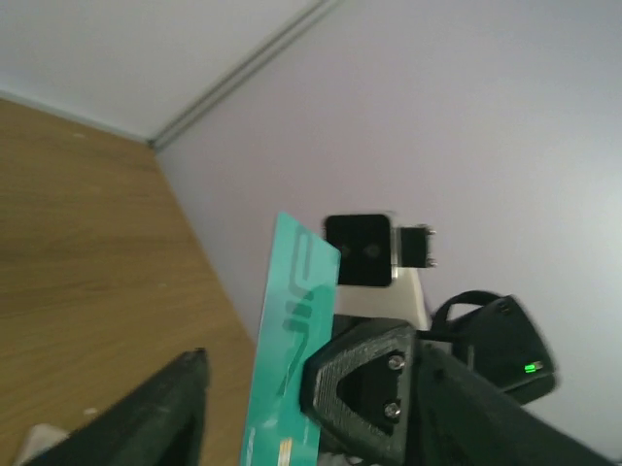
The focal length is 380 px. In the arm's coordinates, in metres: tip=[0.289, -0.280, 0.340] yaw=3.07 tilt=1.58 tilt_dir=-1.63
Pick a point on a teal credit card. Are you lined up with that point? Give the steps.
Teal credit card: at (282, 437)
Where the gripper would land if lowered straight down: (246, 409)
Offset right in the picture ≈ 0.021 m
Offset up in the picture ≈ 0.006 m, ignoring height (the point only appears below the landing spot because of the viewpoint)
Picture right, in the arm's axes = (cos(yaw), sin(yaw)) = (cos(3.07), sin(3.07)) = (-0.997, 0.072)
Picture up, in the arm's axes = (-sin(yaw), cos(yaw)) = (-0.072, -0.997)
Move = offset right × picture right + offset up × picture up = 0.021 × (-0.997, 0.072) + 0.006 × (-0.072, -0.997) = (-0.021, -0.004) m
Goal = tip + move = (0.289, -0.280) + (-0.021, -0.004) = (0.268, -0.284) m
Length of the move = √((-0.021)² + (-0.004)²) = 0.021 m
Lined up (within 0.02 m)? 0.021 ≥ 0.02, so no
